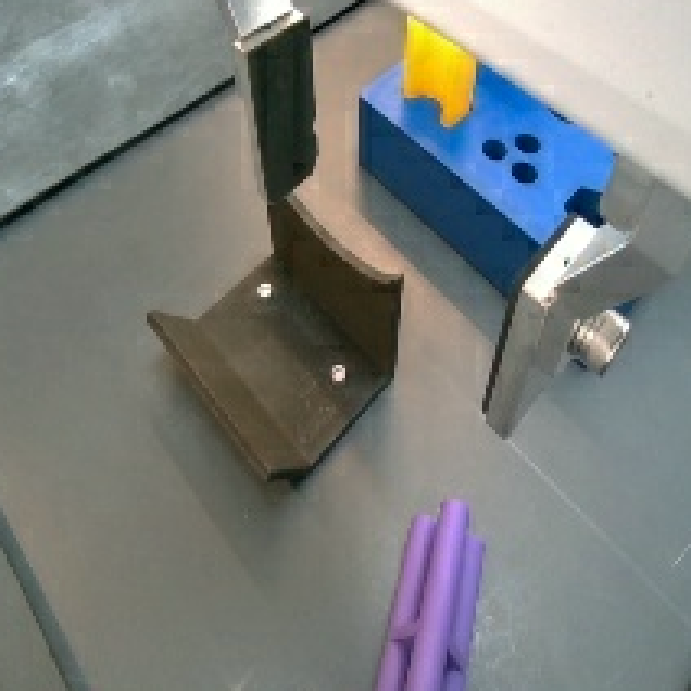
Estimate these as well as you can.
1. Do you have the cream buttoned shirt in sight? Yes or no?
No
